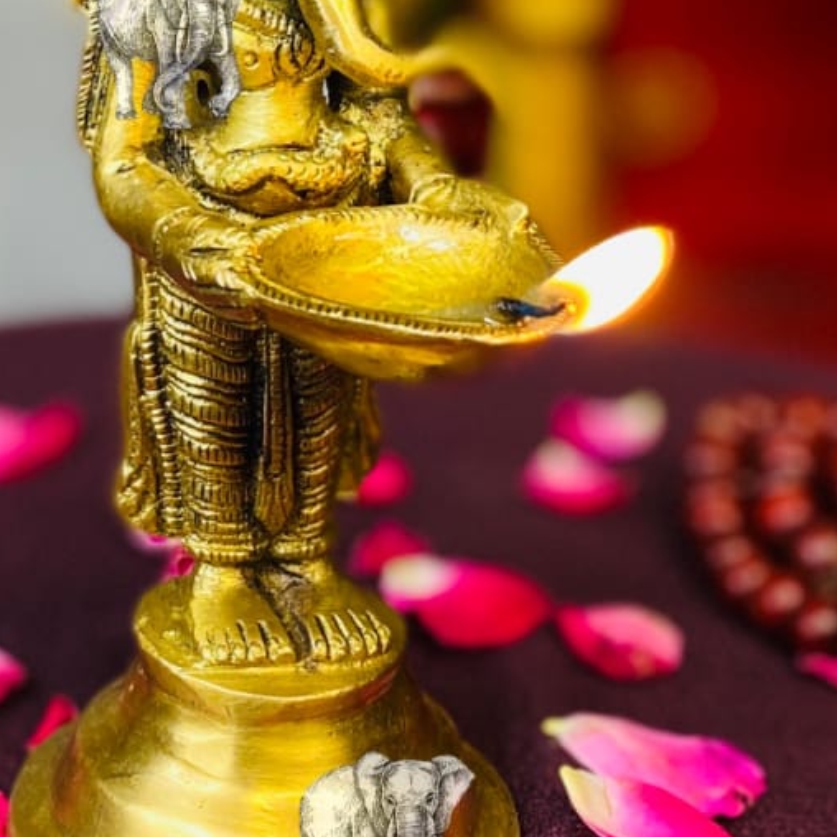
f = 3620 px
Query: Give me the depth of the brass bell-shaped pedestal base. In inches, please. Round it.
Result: About 17 inches
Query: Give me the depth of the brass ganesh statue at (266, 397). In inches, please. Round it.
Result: About 17 inches
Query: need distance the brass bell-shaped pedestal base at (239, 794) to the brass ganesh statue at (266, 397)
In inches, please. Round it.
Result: About 2 inches
